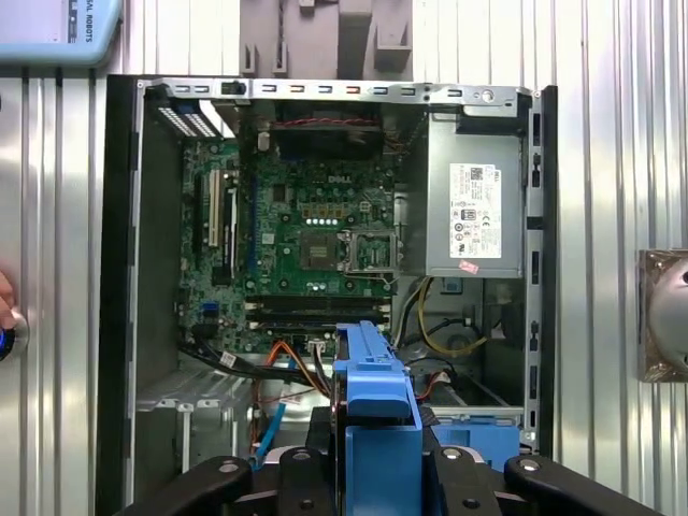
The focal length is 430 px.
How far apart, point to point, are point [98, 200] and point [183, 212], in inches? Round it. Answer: 4 inches
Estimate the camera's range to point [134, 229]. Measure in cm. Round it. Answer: 34 centimeters
